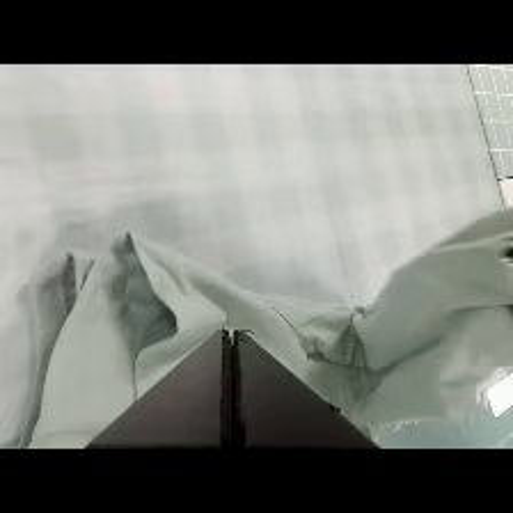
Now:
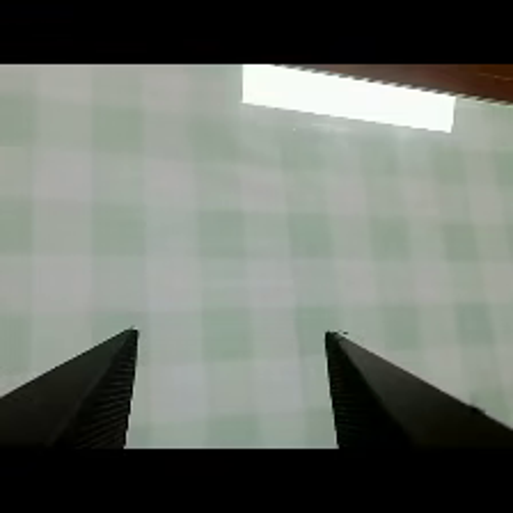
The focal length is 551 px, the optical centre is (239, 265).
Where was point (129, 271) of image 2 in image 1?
out of view
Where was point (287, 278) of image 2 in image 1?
[35, 187]
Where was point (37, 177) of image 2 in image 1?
out of view
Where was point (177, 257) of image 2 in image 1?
out of view
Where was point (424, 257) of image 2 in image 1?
[178, 153]
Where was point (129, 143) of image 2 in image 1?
out of view
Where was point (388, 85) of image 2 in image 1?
out of view
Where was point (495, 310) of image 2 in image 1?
[249, 196]
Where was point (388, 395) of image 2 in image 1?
on the gripper
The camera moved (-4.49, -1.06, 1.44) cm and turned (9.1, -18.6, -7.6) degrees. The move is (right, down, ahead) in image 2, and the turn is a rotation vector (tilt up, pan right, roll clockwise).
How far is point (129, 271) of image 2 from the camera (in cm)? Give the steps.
Same point in image 1: out of view, so can't triangulate
Depth ≈ 38.3 cm
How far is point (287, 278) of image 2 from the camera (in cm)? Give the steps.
Same point in image 1: (35, 187)
Lens distortion: small
With the camera's turn undone = (35, 187) rotated by (-9.1, 18.6, 7.6) degrees = (229, 265)
Disparity in x = 229 - 287 = -58 px
Pixels from centre = 229 - 239 = -10 px
Depth = (focal length · move right - pixels from centre · move ahead) / disparity = (551 · (-4.49) - (-10) · 1.44) / (-58) = (-2473.99 - (-14.4)) / (-58) = -2459.59 / (-58) = 42.4 cm
